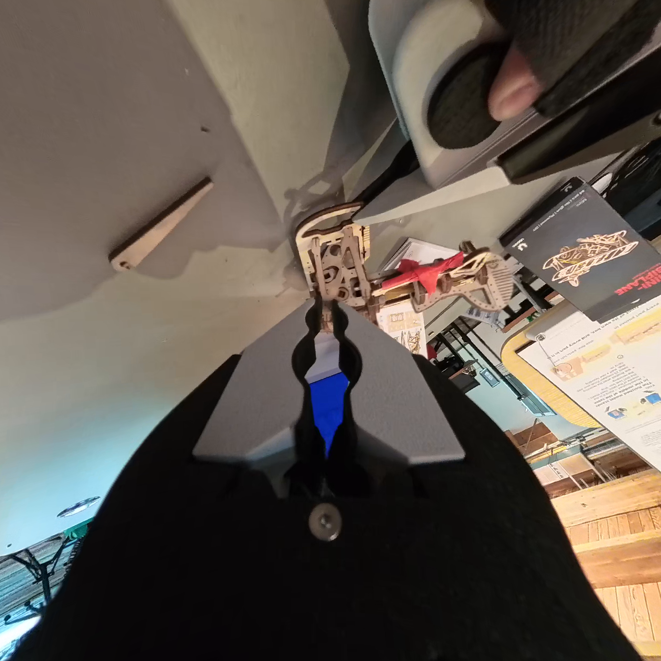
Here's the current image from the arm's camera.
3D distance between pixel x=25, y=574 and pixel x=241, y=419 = 4.32 metres
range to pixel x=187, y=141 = 0.09 metres
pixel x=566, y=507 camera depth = 4.18 metres
